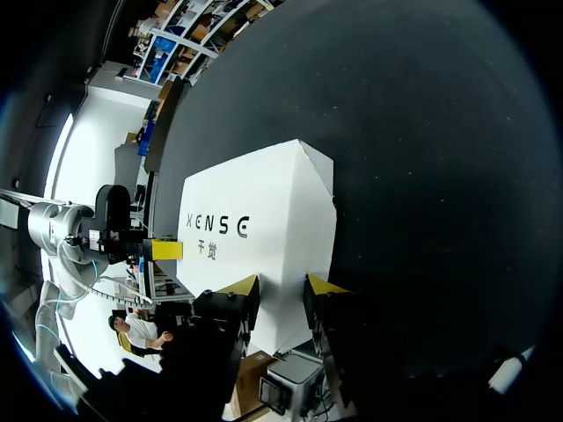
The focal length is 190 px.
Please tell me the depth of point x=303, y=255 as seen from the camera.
11.0 cm

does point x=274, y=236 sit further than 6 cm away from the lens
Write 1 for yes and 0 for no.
1

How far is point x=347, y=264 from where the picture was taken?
11.5 cm

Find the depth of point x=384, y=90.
10.6 cm

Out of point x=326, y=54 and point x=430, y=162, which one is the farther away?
point x=326, y=54

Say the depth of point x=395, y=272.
9.3 cm

